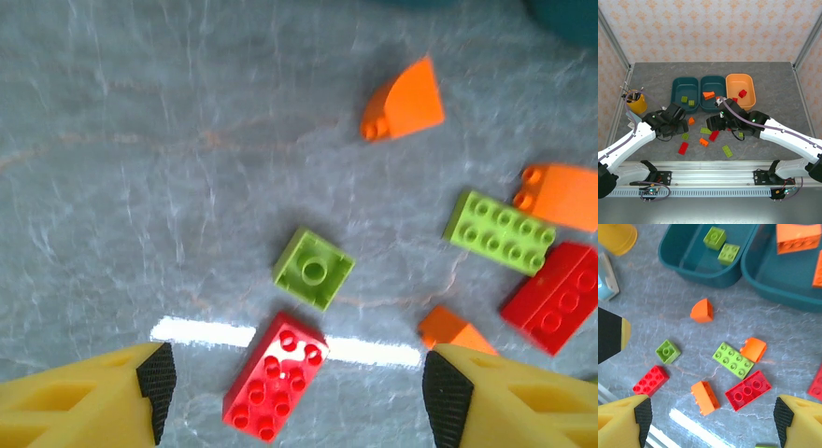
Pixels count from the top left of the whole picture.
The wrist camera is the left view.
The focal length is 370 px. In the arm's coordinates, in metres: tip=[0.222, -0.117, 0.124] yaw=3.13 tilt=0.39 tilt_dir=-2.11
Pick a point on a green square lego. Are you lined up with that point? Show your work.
Green square lego: at (312, 269)
Going straight down, the gripper lands at: (259, 264)
Error right in the picture ≈ 0.026 m
Error up in the picture ≈ -0.001 m
Picture right, in the arm's axes = (cos(yaw), sin(yaw)) = (cos(3.13), sin(3.13)) = (-1.000, 0.012)
Picture up, in the arm's axes = (-sin(yaw), cos(yaw)) = (-0.012, -1.000)
Move = error right × picture right + error up × picture up = 0.026 × (-1.000, 0.012) + (-0.001) × (-0.012, -1.000) = (-0.026, 0.001) m
Goal = tip + move = (0.222, -0.117) + (-0.026, 0.001) = (0.196, -0.116) m
Length of the move = √((-0.026)² + 0.001²) = 0.026 m
Lined up (within 0.02 m)? 0.026 ≥ 0.02, so no
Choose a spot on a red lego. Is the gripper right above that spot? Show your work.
Red lego: at (276, 377)
Going straight down, the gripper lands at: (259, 264)
Error right in the picture ≈ 0.005 m
Error up in the picture ≈ -0.057 m
Picture right, in the arm's axes = (cos(yaw), sin(yaw)) = (cos(3.13), sin(3.13)) = (-1.000, 0.012)
Picture up, in the arm's axes = (-sin(yaw), cos(yaw)) = (-0.012, -1.000)
Move = error right × picture right + error up × picture up = 0.005 × (-1.000, 0.012) + (-0.057) × (-0.012, -1.000) = (-0.004, 0.057) m
Goal = tip + move = (0.222, -0.117) + (-0.004, 0.057) = (0.218, -0.060) m
Length of the move = √((-0.004)² + 0.057²) = 0.057 m
Lined up (within 0.02 m)? 0.057 ≥ 0.02, so no
